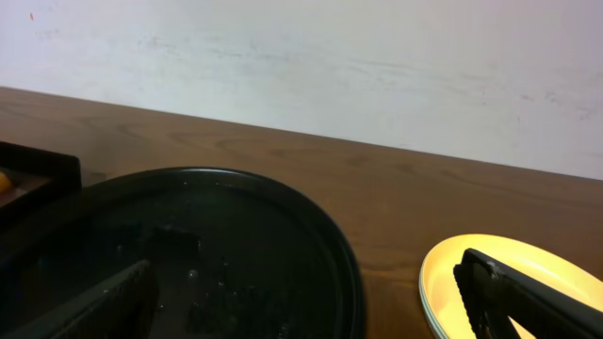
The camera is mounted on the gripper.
Give me the depth of point (246, 59). (in inches)
It's about 23.2 in away.
Give me the depth of point (166, 120). (in inches)
It's about 25.3 in away.
Give me the depth of point (86, 76). (in inches)
It's about 26.5 in away.
